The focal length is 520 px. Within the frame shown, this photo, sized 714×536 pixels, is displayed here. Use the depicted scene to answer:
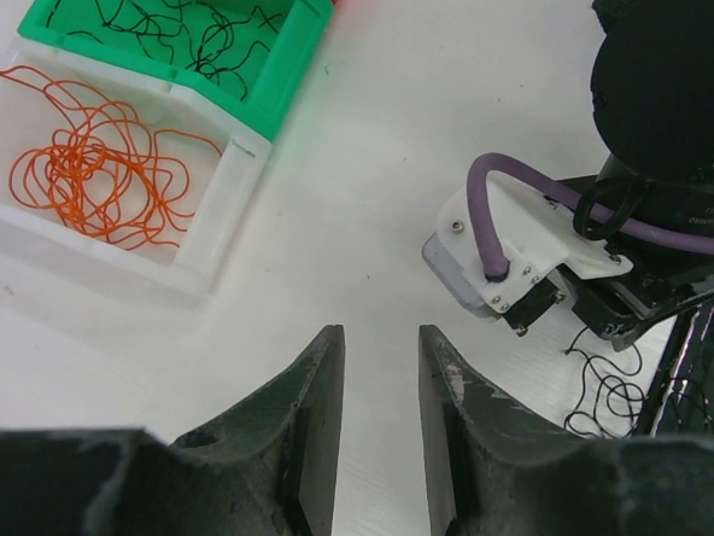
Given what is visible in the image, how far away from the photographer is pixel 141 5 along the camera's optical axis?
440 mm

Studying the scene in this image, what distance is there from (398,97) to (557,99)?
0.120 m

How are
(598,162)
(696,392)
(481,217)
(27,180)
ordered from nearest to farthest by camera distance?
(481,217) < (696,392) < (598,162) < (27,180)

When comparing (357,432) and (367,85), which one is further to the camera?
(367,85)

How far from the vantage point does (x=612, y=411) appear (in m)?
0.324

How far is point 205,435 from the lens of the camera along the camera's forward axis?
7.7 centimetres

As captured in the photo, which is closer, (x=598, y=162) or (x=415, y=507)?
(x=415, y=507)

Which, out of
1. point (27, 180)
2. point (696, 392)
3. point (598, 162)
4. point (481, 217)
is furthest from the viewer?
point (27, 180)

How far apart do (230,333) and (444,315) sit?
5.96 inches

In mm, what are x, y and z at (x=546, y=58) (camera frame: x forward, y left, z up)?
(390, -146, 161)

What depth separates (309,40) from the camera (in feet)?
1.271

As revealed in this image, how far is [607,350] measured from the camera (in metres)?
0.333

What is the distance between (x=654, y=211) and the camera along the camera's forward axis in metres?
0.203

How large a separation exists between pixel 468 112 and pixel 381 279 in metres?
0.143

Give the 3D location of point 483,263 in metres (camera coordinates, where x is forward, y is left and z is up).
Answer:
(0.192, -0.047, 0.002)

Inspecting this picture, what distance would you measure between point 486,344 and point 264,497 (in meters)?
0.310

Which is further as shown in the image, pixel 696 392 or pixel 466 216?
pixel 696 392

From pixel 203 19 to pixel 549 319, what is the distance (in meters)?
0.364

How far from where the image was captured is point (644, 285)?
211 mm

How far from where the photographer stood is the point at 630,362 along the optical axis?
1.082 ft

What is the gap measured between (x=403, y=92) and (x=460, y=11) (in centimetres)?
8.4

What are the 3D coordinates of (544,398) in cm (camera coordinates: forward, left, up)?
(33.3, -12.3, -8.6)

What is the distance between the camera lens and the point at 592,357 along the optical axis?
332mm
